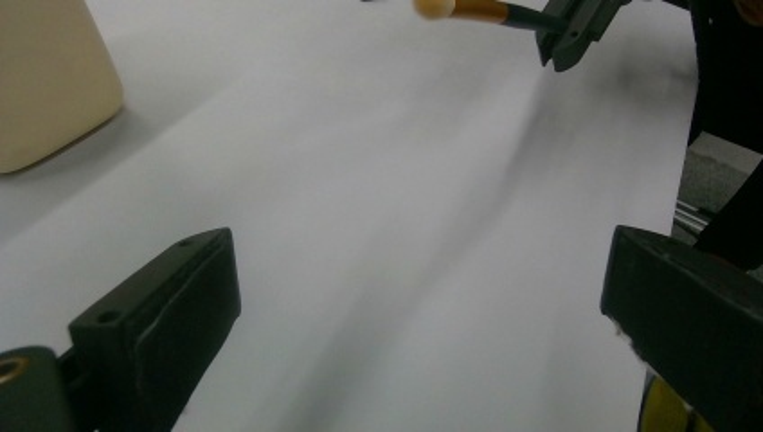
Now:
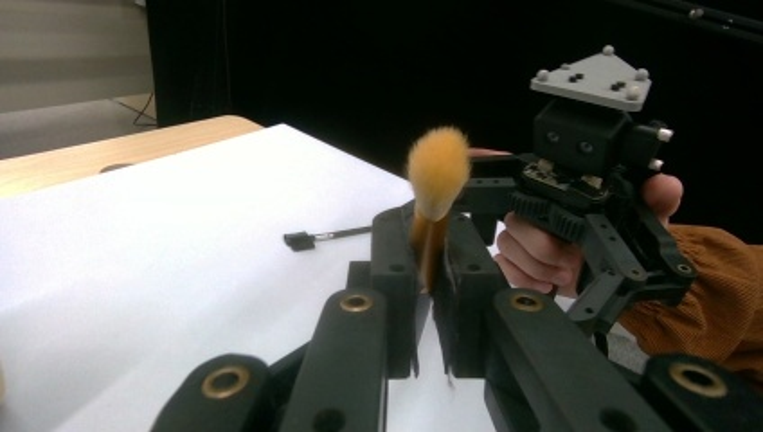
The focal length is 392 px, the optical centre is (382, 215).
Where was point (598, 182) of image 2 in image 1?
out of view
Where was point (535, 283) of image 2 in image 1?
out of view
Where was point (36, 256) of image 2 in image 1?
[111, 0]
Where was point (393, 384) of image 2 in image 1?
[472, 112]
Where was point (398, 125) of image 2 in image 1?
out of view
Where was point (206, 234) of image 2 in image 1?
out of view
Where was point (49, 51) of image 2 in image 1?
out of view
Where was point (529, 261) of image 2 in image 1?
out of view
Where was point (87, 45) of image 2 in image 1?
out of view
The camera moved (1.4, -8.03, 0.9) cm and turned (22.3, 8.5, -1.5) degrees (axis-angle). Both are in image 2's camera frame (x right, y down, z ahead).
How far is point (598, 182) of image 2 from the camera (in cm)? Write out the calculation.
Match in image 1: out of view, so can't triangulate
Depth ≈ 21.0 cm
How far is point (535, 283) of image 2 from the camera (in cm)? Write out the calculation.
Match in image 1: out of view, so can't triangulate
Depth ≈ 24.6 cm
